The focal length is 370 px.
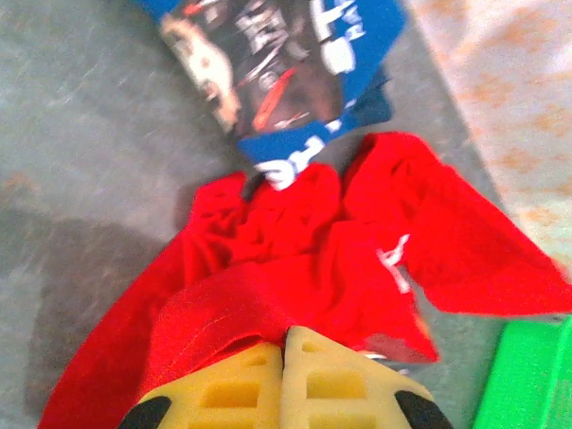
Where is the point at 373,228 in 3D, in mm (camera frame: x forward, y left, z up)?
(364, -85, -14)

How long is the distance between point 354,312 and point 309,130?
151 millimetres

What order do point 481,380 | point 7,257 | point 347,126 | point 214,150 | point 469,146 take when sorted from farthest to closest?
point 481,380 → point 469,146 → point 347,126 → point 214,150 → point 7,257

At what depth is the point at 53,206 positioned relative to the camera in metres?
0.24

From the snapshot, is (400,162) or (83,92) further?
(400,162)

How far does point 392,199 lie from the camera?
1.294 ft

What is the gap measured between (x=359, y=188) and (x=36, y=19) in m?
0.29

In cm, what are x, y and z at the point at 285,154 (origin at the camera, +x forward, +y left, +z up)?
(28.3, 0.0, 4.5)

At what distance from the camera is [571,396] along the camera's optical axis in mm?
729

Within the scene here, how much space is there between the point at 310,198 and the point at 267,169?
0.07m

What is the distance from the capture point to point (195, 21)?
22.6 centimetres

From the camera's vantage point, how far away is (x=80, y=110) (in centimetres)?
24.5

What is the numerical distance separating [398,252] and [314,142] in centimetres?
18.7

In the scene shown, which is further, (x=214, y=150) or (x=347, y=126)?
(x=347, y=126)

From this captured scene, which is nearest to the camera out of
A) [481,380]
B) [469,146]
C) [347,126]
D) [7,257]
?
[7,257]

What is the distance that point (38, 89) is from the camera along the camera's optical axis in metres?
0.23

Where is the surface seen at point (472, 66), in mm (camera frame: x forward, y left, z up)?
(501, -251, 199)

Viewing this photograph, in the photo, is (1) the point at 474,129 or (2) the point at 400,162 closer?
(2) the point at 400,162

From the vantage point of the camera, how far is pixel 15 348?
0.23 metres

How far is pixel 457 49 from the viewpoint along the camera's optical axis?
19.36 inches

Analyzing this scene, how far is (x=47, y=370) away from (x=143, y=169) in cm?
15.0

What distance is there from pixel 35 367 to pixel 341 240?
9.73 inches

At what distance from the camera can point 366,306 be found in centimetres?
30.5
